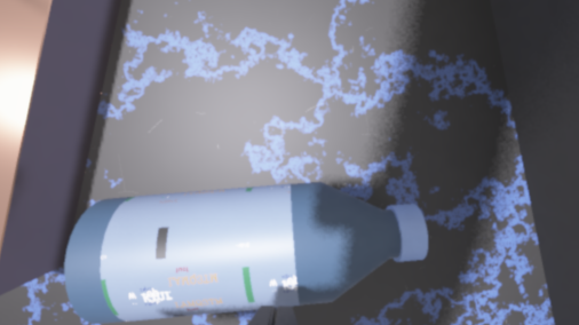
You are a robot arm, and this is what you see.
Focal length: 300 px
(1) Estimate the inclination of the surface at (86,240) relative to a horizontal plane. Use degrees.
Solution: 31
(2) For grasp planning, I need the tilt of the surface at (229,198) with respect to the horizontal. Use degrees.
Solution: 65
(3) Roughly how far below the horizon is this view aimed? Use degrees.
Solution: 88
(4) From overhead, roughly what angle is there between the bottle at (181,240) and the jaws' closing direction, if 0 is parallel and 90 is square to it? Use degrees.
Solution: 6
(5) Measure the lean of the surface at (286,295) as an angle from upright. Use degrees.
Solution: 56
